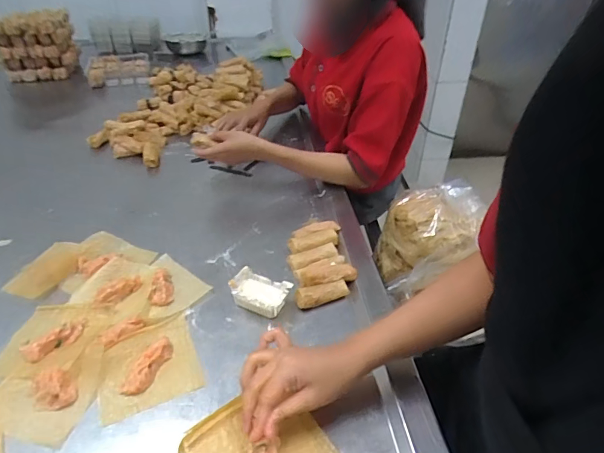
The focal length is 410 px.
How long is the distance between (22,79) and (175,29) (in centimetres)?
76.5

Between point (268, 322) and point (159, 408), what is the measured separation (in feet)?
0.55

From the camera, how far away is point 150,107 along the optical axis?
3.573 ft

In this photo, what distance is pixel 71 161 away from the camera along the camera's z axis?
902 mm

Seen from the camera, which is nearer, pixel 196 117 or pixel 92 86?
pixel 196 117

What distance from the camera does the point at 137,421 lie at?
44.0 cm

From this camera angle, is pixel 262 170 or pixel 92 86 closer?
pixel 262 170

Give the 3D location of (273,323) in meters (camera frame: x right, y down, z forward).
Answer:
(-0.039, 0.131, 0.548)

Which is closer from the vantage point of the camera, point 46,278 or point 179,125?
point 46,278

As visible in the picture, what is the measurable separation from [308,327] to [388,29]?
1.764 feet

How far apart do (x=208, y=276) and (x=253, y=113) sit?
1.495 feet

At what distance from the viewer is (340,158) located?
779 mm

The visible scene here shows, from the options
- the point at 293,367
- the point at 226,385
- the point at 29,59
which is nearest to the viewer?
the point at 293,367

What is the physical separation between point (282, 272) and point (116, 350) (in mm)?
247

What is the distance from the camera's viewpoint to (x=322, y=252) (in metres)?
0.64

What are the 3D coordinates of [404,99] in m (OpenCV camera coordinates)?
(0.192, -0.237, 0.761)

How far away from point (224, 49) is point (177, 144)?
894 millimetres

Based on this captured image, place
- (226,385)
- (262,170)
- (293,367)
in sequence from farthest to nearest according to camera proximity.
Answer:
1. (262,170)
2. (226,385)
3. (293,367)

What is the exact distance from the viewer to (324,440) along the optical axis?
41.8 cm

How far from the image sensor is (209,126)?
1003 millimetres

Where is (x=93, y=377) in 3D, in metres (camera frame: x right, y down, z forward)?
(-0.240, 0.174, 0.468)

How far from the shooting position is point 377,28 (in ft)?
2.35

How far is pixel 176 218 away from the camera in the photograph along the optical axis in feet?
2.46
